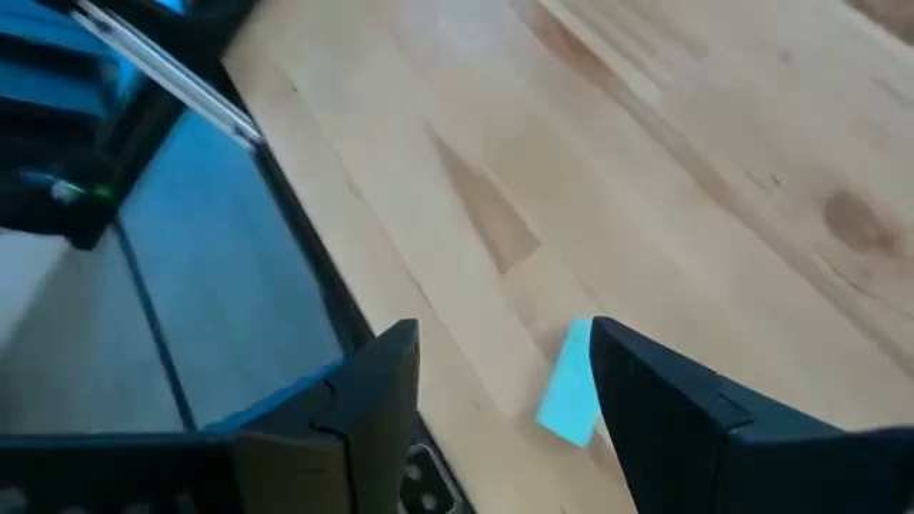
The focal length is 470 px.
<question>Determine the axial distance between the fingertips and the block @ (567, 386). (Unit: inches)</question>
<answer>4.4 inches.</answer>
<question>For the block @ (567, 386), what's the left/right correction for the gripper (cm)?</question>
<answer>4.3 centimeters right.</answer>
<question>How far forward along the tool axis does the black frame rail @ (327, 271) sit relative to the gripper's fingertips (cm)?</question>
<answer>23.4 centimeters.</answer>
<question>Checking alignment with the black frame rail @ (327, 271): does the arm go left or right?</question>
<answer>Left.</answer>
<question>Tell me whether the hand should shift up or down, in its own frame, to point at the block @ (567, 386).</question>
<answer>Down.</answer>
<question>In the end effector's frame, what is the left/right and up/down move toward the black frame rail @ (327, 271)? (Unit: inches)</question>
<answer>4.7 inches left / 3.2 inches down.</answer>
